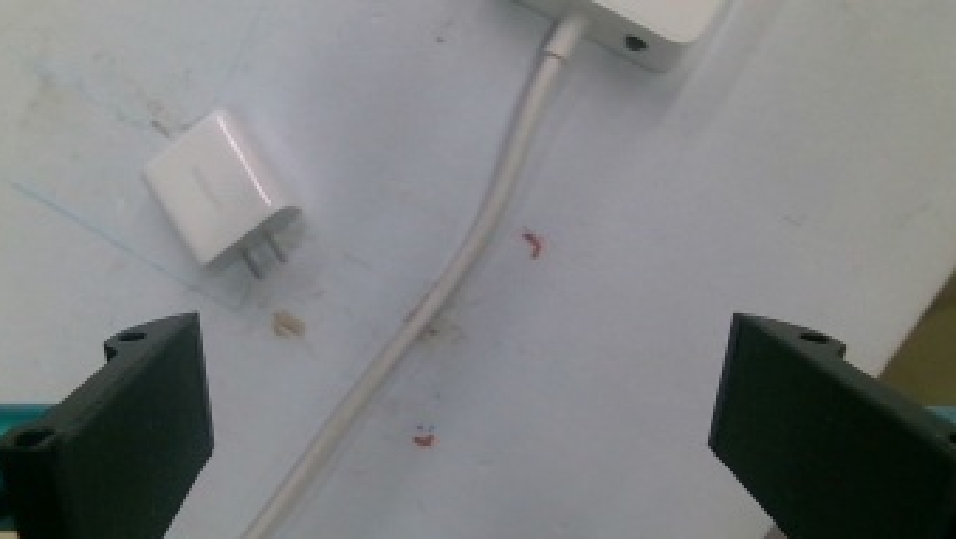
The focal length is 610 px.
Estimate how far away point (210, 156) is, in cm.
24.3
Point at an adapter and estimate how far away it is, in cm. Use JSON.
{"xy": [224, 187], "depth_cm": 24.3}
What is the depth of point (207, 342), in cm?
27.9
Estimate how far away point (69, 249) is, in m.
0.284
